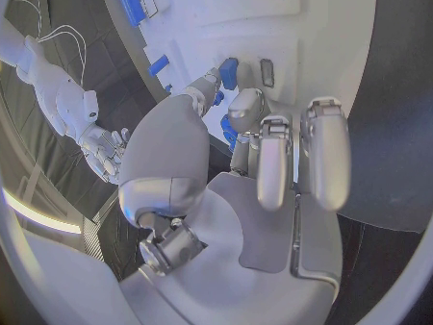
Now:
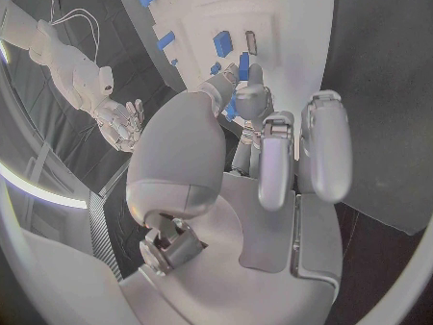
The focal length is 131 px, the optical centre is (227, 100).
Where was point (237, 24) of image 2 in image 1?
[249, 50]
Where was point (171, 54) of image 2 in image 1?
[165, 79]
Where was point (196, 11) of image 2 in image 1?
[194, 32]
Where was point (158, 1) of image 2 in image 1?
[149, 21]
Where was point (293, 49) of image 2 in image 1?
[319, 81]
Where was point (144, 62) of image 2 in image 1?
[136, 84]
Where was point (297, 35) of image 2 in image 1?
[326, 65]
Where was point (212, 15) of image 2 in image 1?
[214, 38]
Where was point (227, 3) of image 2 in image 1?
[236, 24]
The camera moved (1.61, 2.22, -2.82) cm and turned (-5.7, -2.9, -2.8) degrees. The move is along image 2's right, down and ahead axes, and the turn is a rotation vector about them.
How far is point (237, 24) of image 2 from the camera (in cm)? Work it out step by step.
Match in image 1: (249, 50)
Lens distortion: too large to triangulate
Depth by eye ~ 13.5 cm
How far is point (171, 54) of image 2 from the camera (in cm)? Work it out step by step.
Match in image 1: (165, 79)
Lens distortion: too large to triangulate
Depth by eye ~ 31.3 cm
